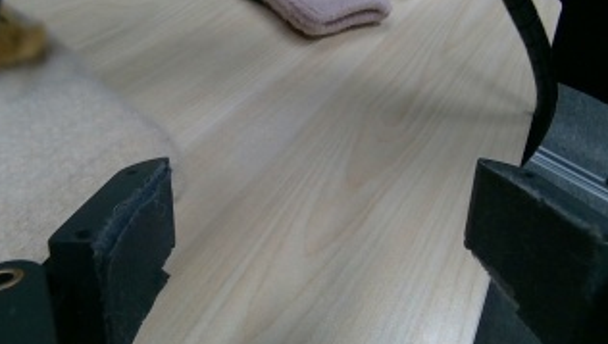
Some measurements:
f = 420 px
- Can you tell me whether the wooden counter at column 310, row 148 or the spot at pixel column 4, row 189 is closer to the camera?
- Pretty sure it's the spot at pixel column 4, row 189.
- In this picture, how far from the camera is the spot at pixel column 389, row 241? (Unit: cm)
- Close to 17.5 centimeters.
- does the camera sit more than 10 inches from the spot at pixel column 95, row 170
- no
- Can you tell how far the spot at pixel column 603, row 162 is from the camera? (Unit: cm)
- It's about 133.0 centimeters away.
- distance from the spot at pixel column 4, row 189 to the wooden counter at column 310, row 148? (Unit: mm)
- Best guess: 127 millimeters.
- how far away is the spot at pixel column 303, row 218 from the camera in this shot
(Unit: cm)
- Somewhere near 17.3 centimeters.
